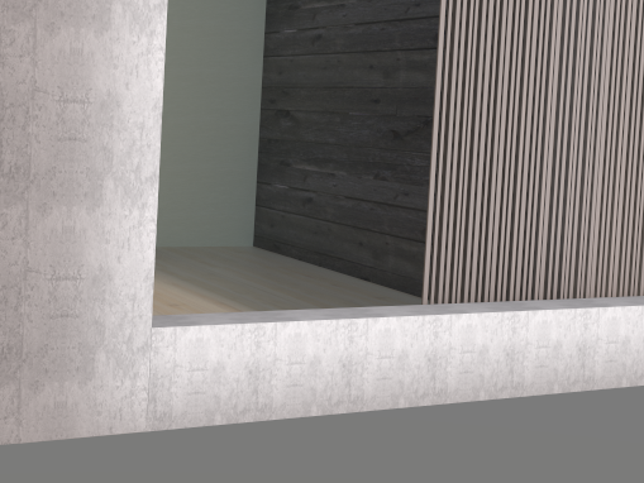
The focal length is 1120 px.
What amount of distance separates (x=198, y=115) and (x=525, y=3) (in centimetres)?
354

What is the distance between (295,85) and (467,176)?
3169 millimetres

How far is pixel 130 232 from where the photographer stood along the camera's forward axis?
10.7 ft

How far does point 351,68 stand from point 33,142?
3.56 meters

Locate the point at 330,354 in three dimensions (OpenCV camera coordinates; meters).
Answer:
(0.03, 0.36, 3.64)

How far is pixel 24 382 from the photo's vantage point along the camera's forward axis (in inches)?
125

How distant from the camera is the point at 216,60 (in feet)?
24.0

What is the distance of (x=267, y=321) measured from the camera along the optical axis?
3532mm

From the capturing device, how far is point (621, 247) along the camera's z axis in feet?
14.7

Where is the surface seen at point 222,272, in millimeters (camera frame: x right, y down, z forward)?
(-560, 172, 6328)

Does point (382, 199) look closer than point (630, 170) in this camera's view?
No

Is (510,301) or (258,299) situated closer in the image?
(510,301)

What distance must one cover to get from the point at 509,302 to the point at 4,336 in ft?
6.16

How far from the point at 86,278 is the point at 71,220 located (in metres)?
0.17

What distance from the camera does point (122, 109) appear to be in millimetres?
3201

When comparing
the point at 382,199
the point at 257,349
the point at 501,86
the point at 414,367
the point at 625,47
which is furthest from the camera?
the point at 382,199

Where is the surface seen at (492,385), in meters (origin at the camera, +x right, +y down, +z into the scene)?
(0.60, 0.50, 3.97)

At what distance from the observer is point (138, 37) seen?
10.5 ft

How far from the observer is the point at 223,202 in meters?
7.48

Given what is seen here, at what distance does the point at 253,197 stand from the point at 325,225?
3.29 feet

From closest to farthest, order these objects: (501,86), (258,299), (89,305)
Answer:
(89,305) → (501,86) → (258,299)

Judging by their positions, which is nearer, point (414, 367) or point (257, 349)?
point (257, 349)

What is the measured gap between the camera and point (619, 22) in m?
4.35
